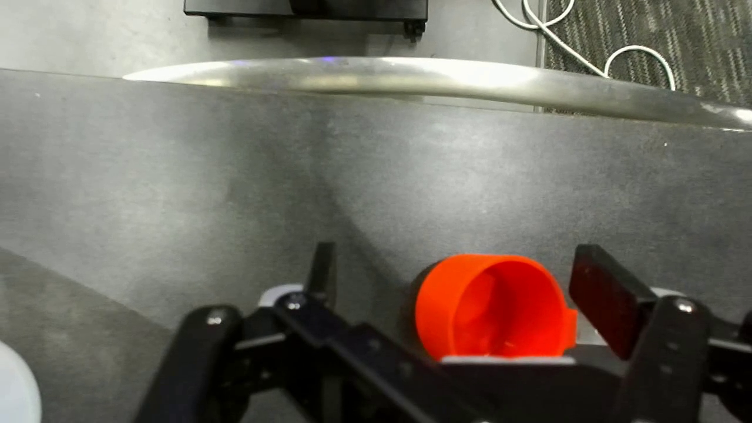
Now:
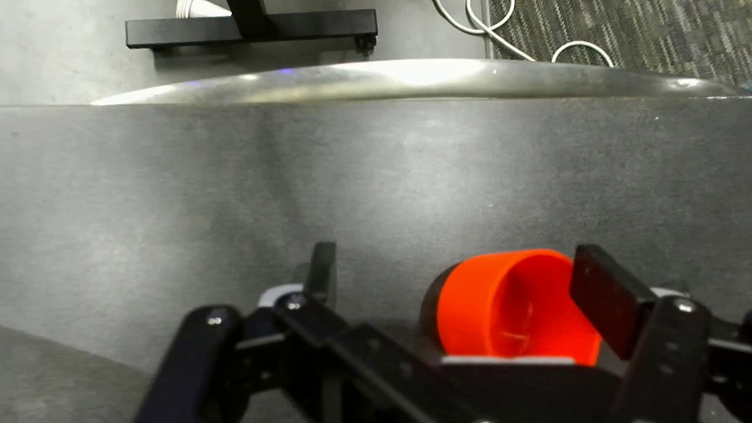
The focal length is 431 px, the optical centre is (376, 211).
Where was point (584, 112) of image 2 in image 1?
[591, 131]
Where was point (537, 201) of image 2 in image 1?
[530, 212]
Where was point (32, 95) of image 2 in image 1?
[94, 51]
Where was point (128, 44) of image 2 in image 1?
[185, 11]
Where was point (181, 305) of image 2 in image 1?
[190, 268]
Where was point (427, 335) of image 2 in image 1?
[410, 328]
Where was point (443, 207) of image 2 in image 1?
[438, 207]
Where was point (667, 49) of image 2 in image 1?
[735, 63]
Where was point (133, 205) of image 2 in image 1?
[158, 173]
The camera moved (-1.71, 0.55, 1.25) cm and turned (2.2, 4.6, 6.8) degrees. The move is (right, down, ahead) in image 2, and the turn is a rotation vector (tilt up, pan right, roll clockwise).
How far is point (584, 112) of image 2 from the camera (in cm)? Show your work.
In image 1: (591, 131)
Lens distortion: small
Without the rotation = (591, 131) rotated by (-2.2, -4.6, -6.8) degrees = (539, 129)
Shift in x = 539 − 584 = -45 px
Pixels from centre = 539 − 376 = 163 px
Depth = (focal length × move right − pixels from centre × move ahead) / shift = (431 × (-1.71) − 163 × 1.25) / (-45) = (-737.01 − 203.75) / (-45) = -940.76 / (-45) = 20.9 cm
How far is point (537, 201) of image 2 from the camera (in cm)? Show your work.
In image 1: (530, 212)
Lens distortion: small
Without the rotation = (530, 212) rotated by (-2.2, -4.6, -6.8) degrees = (492, 213)
Shift in x = 492 − 537 = -45 px
Pixels from centre = 492 − 376 = 116 px
Depth = (focal length × move right − pixels from centre × move ahead) / shift = (431 × (-1.71) − 116 × 1.25) / (-45) = (-737.01 − 145) / (-45) = -882.01 / (-45) = 19.6 cm
